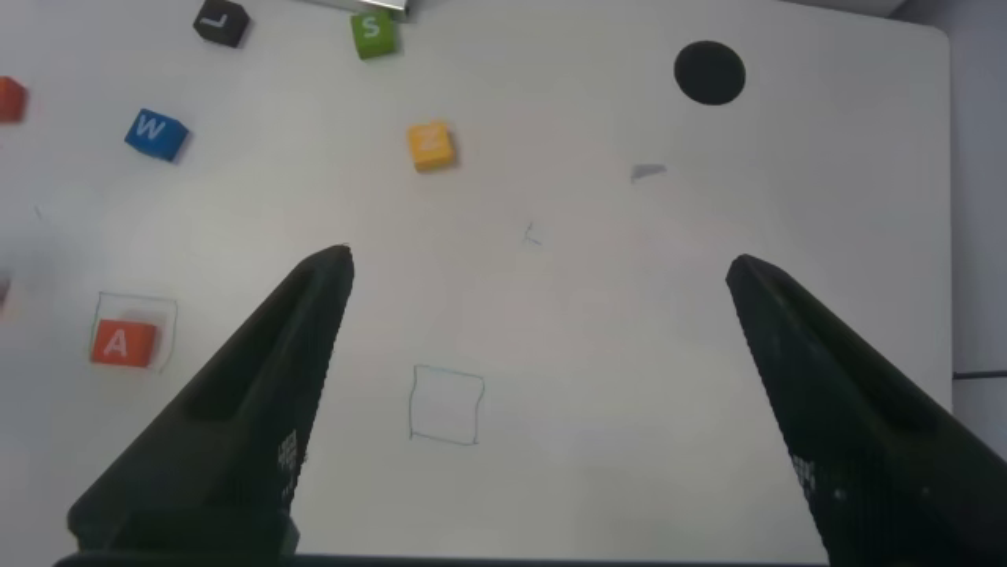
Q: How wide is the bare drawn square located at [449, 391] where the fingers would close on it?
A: 4.6 cm
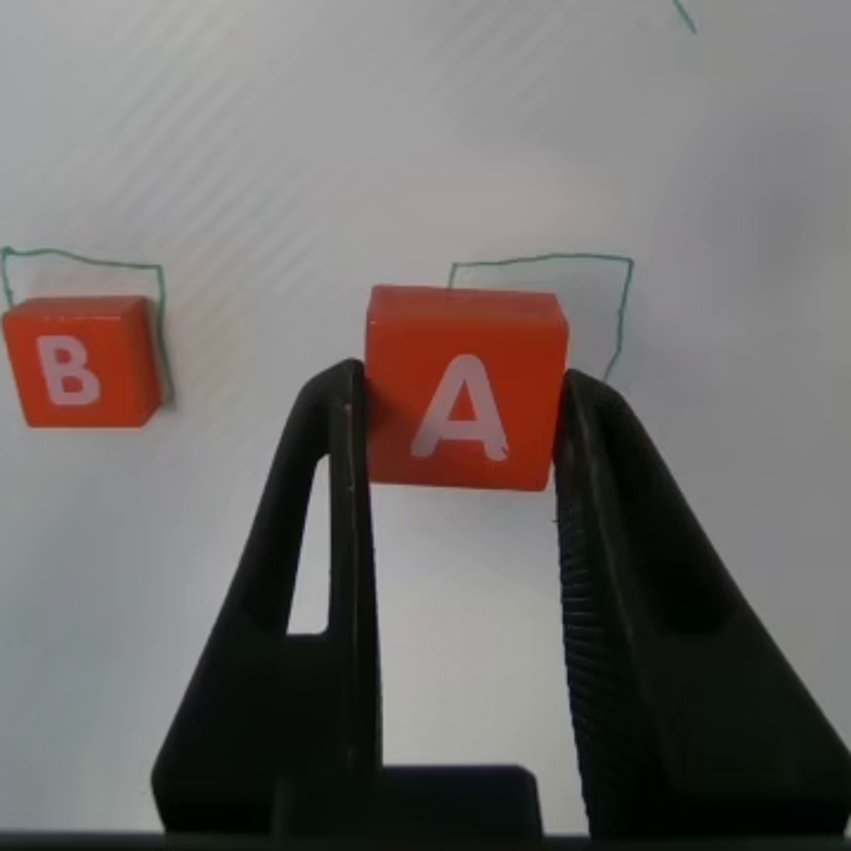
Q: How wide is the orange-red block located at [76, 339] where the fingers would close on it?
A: 3.2 cm
